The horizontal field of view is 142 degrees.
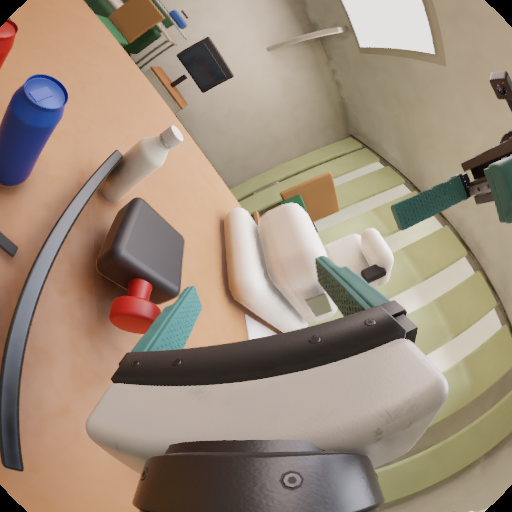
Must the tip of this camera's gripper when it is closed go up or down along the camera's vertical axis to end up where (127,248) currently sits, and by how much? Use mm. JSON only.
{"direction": "up", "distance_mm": 33}

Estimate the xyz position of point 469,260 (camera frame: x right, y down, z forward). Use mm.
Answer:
(2303, 49, 1377)

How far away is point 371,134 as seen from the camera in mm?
2533

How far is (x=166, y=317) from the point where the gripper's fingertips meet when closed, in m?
0.085

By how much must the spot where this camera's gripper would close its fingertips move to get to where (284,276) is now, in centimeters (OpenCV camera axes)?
(7.0, 2.5, 32.4)

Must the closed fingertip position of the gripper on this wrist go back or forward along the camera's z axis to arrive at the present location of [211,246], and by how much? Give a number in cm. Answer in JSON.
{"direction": "forward", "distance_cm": 33.7}

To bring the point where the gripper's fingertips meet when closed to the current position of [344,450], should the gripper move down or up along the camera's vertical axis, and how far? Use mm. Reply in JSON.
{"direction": "down", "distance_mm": 16}

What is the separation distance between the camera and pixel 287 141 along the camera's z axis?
3378mm

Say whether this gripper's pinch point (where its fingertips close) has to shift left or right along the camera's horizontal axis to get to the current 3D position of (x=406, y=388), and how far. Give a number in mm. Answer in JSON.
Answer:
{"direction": "right", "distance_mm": 35}

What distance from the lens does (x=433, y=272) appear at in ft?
4.520

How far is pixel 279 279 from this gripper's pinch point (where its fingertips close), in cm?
33.8

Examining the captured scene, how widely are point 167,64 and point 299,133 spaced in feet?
8.489

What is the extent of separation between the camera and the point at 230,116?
9.456ft

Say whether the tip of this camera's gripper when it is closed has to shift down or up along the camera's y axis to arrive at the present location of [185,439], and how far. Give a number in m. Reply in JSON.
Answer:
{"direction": "down", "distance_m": 0.019}

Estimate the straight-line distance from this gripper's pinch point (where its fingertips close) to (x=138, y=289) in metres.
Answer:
0.114

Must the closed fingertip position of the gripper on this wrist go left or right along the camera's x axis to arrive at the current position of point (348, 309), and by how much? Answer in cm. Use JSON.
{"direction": "right", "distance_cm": 5.3}

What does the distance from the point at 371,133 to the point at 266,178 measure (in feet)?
6.287

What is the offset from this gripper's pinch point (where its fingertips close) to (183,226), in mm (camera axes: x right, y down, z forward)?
(-157, -89, 242)

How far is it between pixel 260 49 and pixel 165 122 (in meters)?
3.118

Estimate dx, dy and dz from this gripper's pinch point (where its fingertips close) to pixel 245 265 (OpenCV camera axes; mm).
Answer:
(-26, -2, 317)
